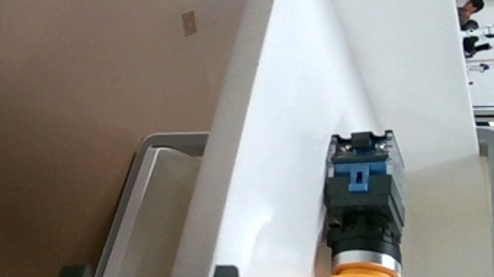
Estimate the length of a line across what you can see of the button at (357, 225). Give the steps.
True span ≈ 3.8 cm
Opposite edges: (323, 227), (403, 224)
Span in pixels = √((403 − 323)² + (227 − 224)²) = 80 px
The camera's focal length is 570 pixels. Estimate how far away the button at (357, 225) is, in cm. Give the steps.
Depth = focal length × true span / span in pixels = 570 × 3.8 / 80 = 27.1 cm
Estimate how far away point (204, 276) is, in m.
0.149
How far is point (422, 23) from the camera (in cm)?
34.4
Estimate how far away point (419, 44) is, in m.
0.352
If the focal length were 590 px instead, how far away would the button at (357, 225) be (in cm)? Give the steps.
Depth = focal length × true span / span in pixels = 590 × 3.8 / 80 = 28.0 cm
